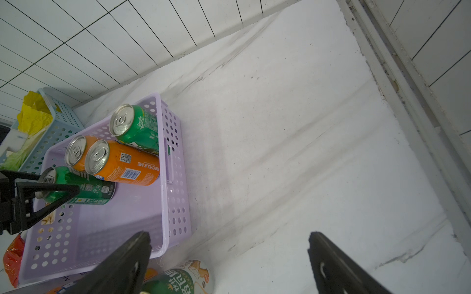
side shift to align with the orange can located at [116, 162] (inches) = left 7
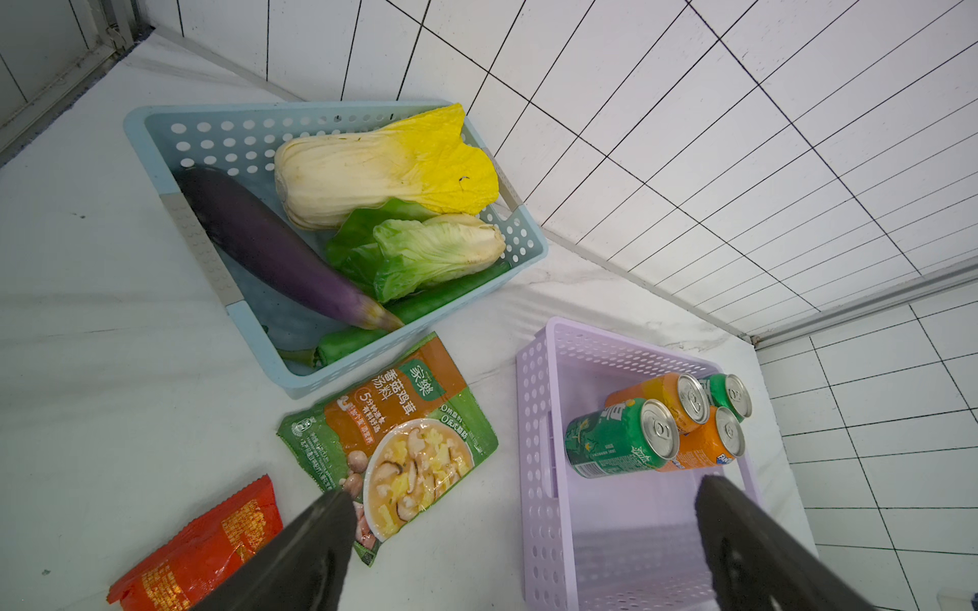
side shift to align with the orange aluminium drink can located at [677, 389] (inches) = right 7
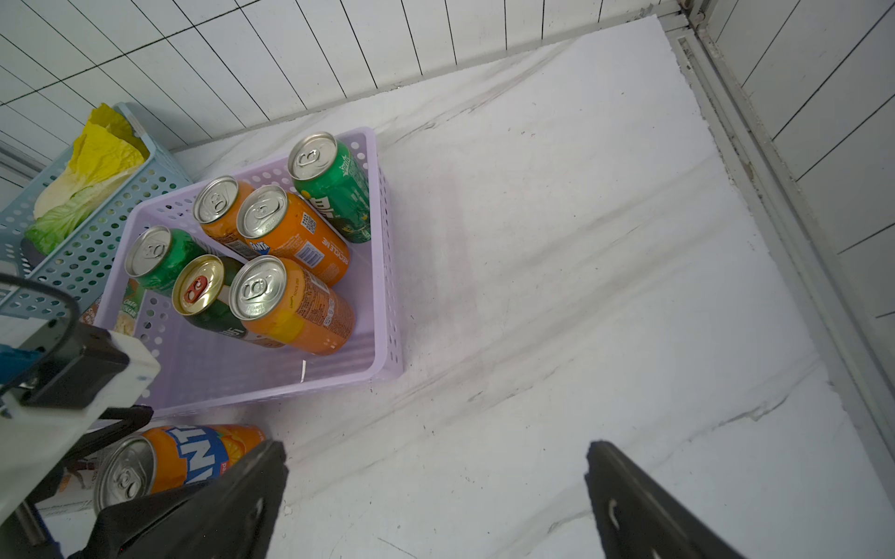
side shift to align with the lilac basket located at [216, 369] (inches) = left 11
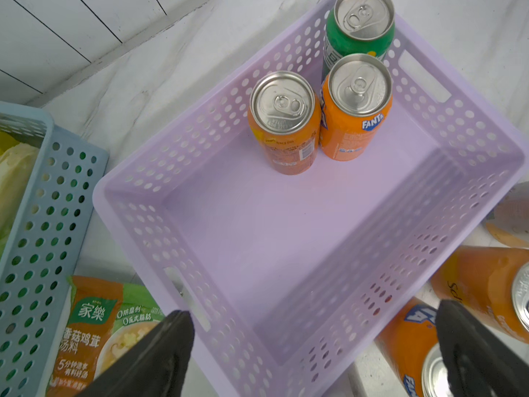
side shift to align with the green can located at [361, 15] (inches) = right 2
